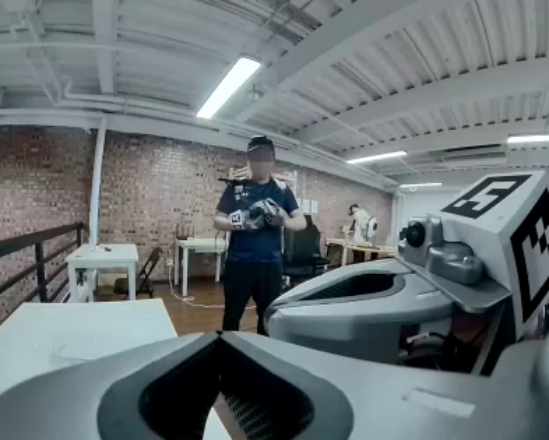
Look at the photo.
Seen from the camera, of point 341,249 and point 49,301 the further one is point 341,249.
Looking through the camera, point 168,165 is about 10 feet away.
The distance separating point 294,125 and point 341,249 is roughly 10 feet.
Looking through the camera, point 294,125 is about 13 feet away.
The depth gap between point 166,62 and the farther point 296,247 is 4 feet.
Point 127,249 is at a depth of 6 feet.
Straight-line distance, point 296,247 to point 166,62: 10 feet.
